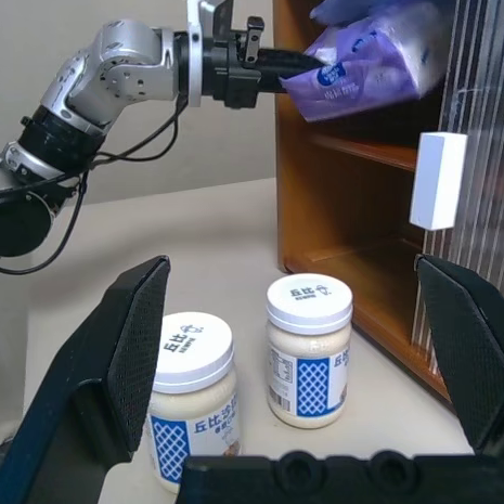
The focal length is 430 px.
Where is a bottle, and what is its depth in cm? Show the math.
Position in the image: (309, 305)
Edge pixels: (309, 274), (309, 427)
Span in pixels = 427 - 274 = 153 px
Real span ≈ 10.0 cm
Depth = focal length × real span / span in pixels = 430 × 10.0 / 153 = 28.1 cm
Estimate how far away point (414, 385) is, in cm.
31.8
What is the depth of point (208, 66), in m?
0.351
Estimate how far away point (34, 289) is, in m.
0.461
